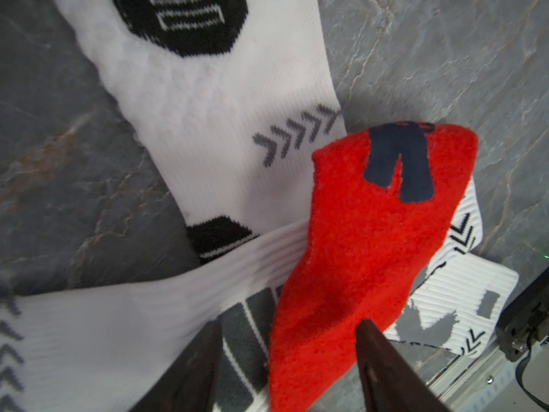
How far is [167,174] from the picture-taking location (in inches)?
3.72

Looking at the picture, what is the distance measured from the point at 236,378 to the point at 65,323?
70mm

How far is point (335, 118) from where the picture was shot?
0.368ft

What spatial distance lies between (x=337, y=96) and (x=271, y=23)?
0.140 ft

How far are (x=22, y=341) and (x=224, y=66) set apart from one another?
0.12 meters

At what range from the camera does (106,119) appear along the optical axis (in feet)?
0.30

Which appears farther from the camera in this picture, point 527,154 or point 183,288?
point 527,154

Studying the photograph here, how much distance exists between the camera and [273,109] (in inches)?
4.06

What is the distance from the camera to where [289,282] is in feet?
0.31

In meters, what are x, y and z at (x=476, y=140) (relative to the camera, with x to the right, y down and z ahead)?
(0.092, -0.028, 0.101)

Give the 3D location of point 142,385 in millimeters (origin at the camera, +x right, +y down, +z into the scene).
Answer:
(-52, 66, 94)

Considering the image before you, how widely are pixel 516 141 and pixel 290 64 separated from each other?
0.18 meters

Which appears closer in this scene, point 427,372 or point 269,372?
point 269,372

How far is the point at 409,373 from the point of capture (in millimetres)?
67

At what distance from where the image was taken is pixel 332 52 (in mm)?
106

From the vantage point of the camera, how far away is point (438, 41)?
11.9cm

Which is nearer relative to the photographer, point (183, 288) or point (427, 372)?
point (183, 288)
